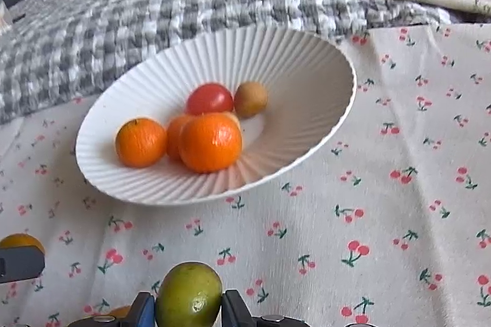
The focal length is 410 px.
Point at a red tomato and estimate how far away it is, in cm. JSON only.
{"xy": [211, 97], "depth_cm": 30.3}
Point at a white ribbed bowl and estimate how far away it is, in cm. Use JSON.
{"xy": [307, 78], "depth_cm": 29.2}
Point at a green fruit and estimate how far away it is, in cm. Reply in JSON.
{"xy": [190, 292], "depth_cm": 13.4}
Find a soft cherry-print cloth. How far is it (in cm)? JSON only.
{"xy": [458, 217], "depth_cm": 19.8}
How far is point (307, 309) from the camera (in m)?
0.196
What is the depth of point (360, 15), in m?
0.333
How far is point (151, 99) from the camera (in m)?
0.350
